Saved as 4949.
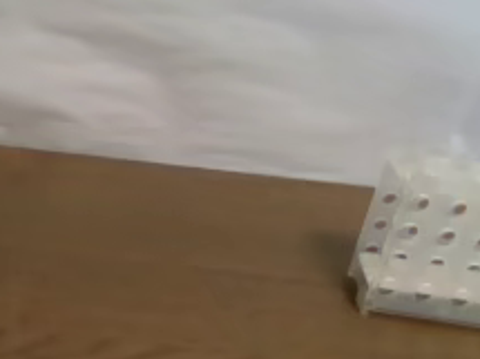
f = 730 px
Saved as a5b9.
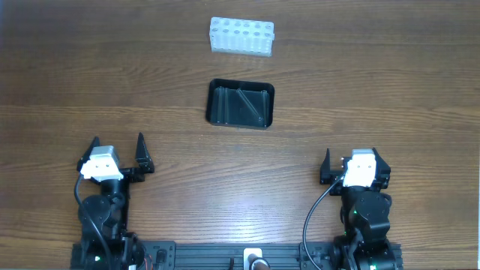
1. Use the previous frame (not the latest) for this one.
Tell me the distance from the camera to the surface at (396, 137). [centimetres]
approximately 66.7 centimetres
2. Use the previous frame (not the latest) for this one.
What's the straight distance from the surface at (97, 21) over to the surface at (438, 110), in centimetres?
approximately 28.9 centimetres
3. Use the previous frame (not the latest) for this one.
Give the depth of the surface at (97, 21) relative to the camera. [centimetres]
approximately 58.8 centimetres
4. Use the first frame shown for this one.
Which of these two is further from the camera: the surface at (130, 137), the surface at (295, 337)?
the surface at (130, 137)
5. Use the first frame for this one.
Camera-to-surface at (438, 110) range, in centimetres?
approximately 66.2 centimetres
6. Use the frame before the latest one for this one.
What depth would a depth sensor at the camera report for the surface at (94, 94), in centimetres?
approximately 61.3 centimetres
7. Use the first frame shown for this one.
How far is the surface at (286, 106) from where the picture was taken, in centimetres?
approximately 64.1 centimetres
